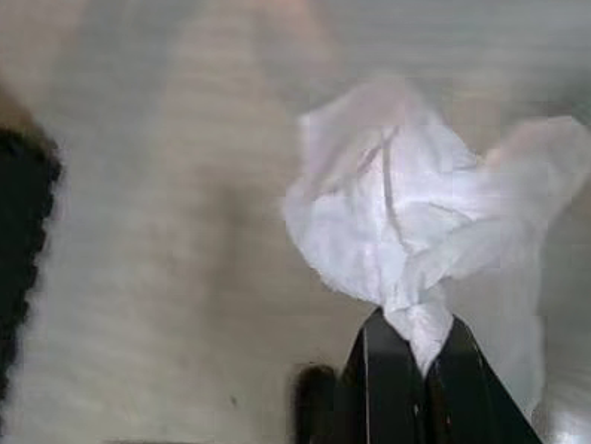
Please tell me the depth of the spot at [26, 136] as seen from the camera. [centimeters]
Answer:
93.2 centimeters
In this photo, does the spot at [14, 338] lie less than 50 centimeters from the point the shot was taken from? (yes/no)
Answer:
No
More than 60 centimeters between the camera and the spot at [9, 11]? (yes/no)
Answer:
Yes
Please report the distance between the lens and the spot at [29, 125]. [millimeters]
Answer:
933 millimeters
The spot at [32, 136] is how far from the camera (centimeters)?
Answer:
93.0 centimeters
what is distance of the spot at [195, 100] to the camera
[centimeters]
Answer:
83.9 centimeters
